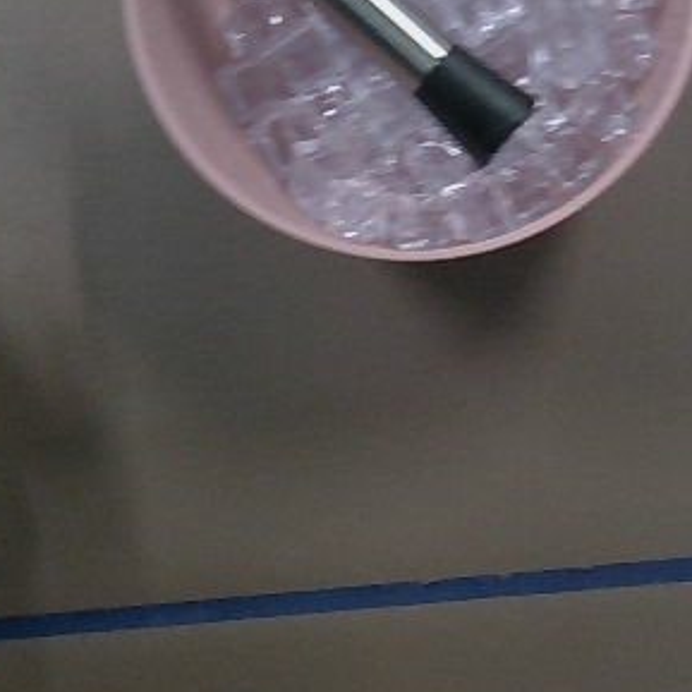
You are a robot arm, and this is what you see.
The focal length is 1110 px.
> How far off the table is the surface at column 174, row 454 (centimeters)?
0 cm.
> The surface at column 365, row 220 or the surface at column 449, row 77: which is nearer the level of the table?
The surface at column 365, row 220.
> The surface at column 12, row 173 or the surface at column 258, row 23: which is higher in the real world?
The surface at column 258, row 23.
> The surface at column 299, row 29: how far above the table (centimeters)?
5 cm.
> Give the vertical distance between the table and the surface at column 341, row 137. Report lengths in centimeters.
4 cm.
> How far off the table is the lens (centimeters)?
46 cm.
